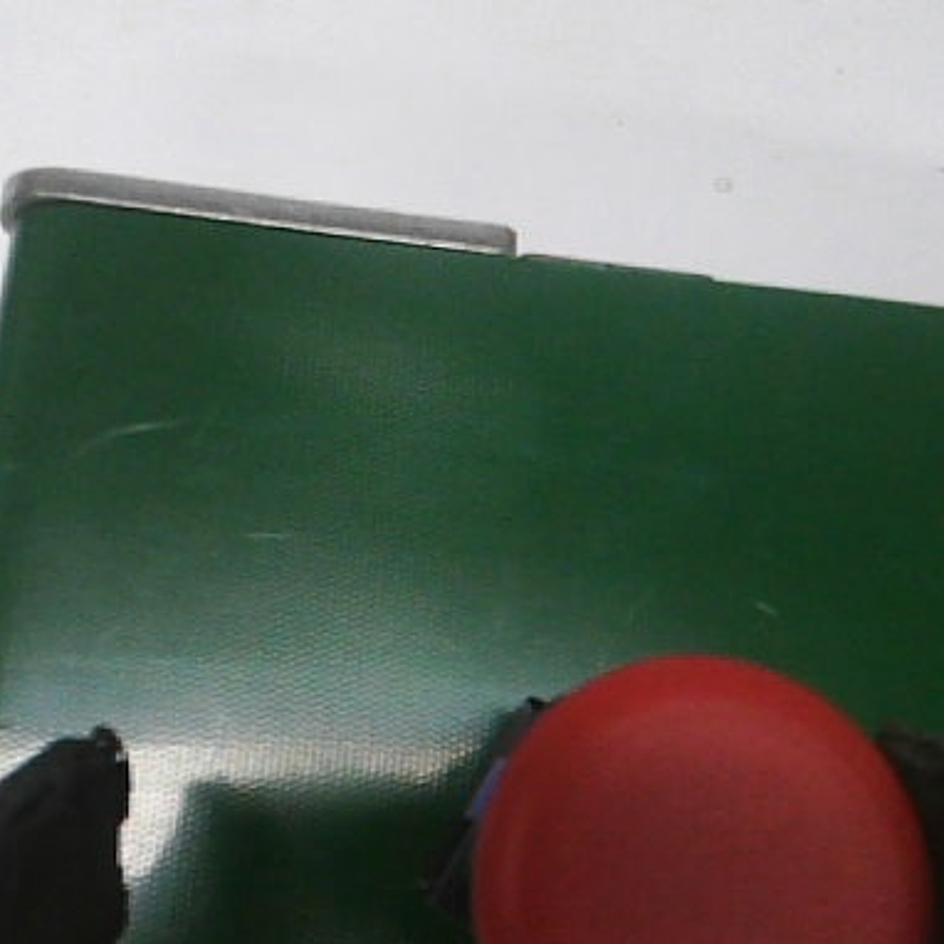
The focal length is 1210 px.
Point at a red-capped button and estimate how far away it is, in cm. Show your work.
Position in the image: (703, 883)
Endpoints: (473, 901), (930, 901)
Apparent size = 930 - 473 = 457 px
Actual size ≈ 3.7 cm
Depth = focal length * actual size / apparent size = 1210 * 3.7 / 457 = 9.8 cm
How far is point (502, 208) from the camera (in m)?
0.28
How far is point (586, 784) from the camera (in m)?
0.10
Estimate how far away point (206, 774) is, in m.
0.17
